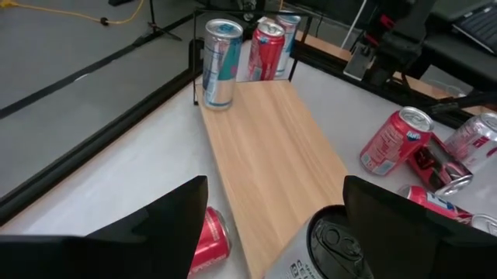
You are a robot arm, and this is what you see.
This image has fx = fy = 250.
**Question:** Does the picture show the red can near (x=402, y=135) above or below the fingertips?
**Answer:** In the picture, the red can near (x=402, y=135) is above the fingertips.

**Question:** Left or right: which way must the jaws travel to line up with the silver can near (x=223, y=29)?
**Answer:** To reach the silver can near (x=223, y=29), the hand has to go left.

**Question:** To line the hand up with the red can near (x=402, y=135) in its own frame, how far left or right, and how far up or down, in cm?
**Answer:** Aligning the claw with the red can near (x=402, y=135) in the gripper's own frame takes 22.1 cm right and 6.5 cm down.

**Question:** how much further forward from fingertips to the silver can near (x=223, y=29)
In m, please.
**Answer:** Along where the gripper points, the separation between its tips and the silver can near (x=223, y=29) is 0.279 m.

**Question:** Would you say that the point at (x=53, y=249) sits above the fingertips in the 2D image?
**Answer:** No.

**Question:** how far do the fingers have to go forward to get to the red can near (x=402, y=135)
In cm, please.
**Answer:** In the gripper's forward direction, the gap from the tips to the red can near (x=402, y=135) measures 26.7 cm.

